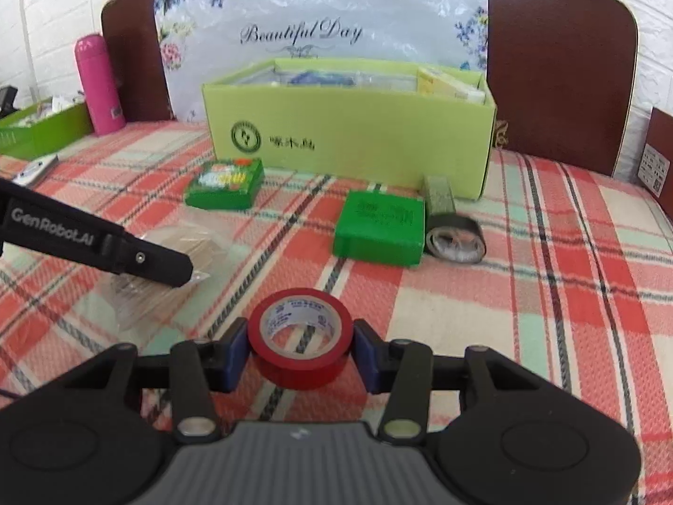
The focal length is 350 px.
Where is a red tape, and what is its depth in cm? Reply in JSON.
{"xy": [291, 306], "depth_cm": 14.2}
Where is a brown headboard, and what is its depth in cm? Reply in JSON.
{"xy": [563, 45], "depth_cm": 27.6}
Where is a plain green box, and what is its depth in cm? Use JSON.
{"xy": [396, 138], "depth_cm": 28.0}
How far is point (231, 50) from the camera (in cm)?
45.2
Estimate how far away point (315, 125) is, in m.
0.304
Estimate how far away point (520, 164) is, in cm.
33.3
